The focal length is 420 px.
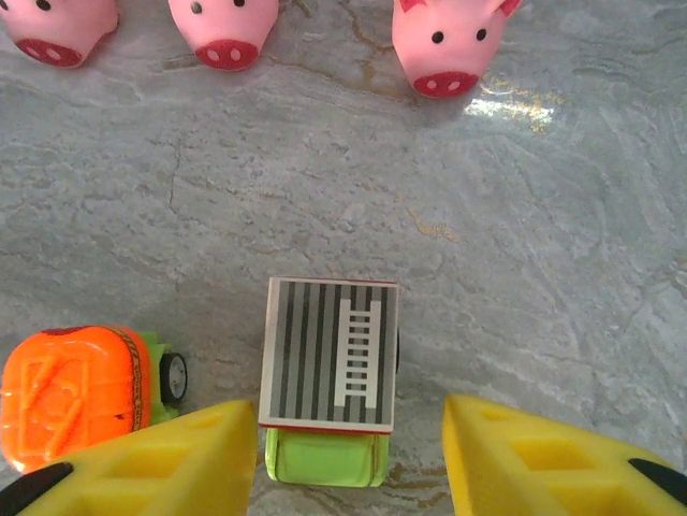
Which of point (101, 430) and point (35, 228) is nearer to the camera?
point (101, 430)

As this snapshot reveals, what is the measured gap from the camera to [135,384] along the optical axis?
89mm

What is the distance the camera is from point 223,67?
12.6 centimetres

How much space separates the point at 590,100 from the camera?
0.125 meters

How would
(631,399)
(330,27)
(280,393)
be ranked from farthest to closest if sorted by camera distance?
(330,27), (631,399), (280,393)

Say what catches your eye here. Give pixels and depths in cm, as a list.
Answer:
- orange-topped toy (75, 392): 8.1 cm

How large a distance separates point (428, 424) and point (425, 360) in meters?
0.017

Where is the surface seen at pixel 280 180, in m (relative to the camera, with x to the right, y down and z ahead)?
(-0.019, -0.023, 0.125)

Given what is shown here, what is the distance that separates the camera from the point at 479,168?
0.404 feet

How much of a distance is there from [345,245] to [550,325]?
6.1 cm

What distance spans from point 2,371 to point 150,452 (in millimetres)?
78

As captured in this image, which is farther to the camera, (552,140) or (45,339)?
(552,140)

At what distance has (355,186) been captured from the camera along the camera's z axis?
0.123 meters

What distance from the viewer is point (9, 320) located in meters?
0.120

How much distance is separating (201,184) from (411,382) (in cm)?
8.4

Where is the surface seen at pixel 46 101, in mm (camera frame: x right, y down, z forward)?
(-94, -50, 131)

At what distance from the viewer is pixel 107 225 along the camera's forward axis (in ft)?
0.407

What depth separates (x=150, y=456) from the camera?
0.236 ft
